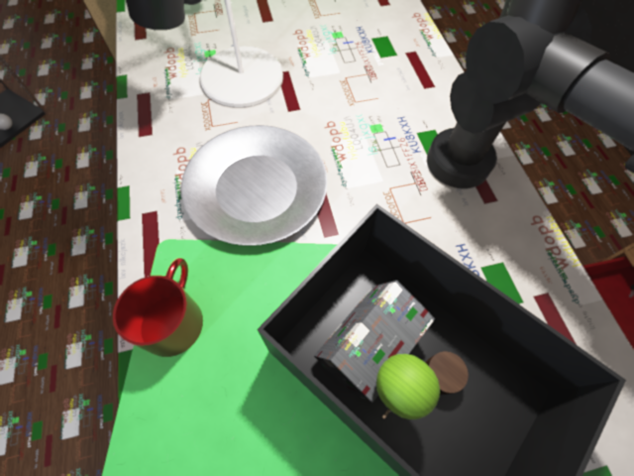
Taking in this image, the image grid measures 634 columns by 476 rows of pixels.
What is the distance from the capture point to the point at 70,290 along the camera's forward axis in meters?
1.146

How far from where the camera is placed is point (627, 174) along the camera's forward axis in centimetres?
138.0

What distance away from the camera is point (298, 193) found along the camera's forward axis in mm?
587

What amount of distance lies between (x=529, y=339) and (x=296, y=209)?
346 millimetres

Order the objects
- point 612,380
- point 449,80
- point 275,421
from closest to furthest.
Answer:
point 612,380, point 275,421, point 449,80

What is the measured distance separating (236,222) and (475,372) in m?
0.386

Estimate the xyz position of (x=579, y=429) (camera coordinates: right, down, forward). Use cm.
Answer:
(25.3, 18.5, 36.1)

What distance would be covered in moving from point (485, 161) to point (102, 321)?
1100 millimetres

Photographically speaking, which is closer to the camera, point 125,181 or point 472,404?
point 472,404

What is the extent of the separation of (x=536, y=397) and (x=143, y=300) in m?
0.506

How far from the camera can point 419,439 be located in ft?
1.430

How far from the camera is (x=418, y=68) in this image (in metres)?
0.731

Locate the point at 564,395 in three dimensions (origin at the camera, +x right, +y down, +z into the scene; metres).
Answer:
(0.283, 0.180, 0.428)

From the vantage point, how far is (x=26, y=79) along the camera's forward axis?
155.5 centimetres

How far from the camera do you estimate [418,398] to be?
13.60 inches

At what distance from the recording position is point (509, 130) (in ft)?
4.819

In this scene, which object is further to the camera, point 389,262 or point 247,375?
point 389,262
